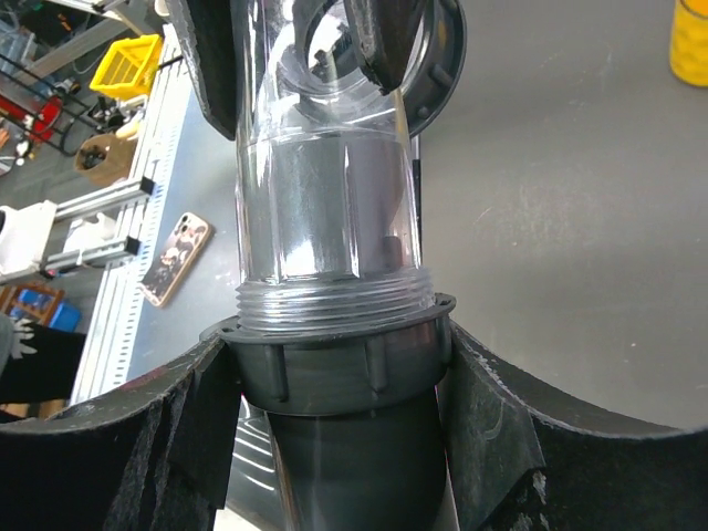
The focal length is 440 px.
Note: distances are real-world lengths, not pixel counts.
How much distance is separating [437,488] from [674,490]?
79 mm

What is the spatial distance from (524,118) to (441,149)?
10.0cm

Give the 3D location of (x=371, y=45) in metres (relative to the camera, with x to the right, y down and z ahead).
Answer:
(0.004, -0.050, 0.096)

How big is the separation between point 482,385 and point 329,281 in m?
0.04

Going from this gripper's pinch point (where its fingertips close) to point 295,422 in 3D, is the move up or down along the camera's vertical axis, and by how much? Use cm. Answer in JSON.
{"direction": "down", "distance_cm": 1.7}

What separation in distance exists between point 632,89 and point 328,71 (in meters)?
0.47

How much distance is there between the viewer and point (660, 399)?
352 millimetres

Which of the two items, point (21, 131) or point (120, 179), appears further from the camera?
point (21, 131)

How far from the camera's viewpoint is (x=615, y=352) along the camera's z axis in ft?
1.24

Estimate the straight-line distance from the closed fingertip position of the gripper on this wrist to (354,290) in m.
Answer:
0.05

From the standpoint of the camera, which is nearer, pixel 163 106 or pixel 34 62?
pixel 163 106

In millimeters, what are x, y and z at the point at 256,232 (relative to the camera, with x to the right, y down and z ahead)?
(-25, -9, 111)

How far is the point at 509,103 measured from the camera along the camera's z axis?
51.3 cm

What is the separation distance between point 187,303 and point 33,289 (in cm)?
216.4

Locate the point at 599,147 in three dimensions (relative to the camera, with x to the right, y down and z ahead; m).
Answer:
(0.254, -0.126, 0.445)

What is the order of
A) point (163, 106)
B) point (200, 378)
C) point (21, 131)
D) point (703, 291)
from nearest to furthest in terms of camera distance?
1. point (200, 378)
2. point (703, 291)
3. point (163, 106)
4. point (21, 131)

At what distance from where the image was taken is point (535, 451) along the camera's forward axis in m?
0.07

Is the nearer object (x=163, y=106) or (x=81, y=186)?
(x=163, y=106)

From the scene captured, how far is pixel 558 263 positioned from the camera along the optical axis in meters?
0.43

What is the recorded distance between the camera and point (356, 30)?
0.319 feet

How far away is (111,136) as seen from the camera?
2.20m

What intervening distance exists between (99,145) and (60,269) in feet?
5.72

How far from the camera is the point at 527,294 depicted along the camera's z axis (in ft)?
1.41

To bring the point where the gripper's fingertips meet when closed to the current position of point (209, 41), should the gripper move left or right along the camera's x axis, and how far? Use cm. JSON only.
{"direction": "left", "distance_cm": 3.6}

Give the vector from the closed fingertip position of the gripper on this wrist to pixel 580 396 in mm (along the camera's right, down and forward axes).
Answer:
(204, 92, 231)

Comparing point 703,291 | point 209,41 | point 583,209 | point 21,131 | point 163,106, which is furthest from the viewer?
point 21,131

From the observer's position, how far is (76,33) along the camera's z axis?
299.2 cm
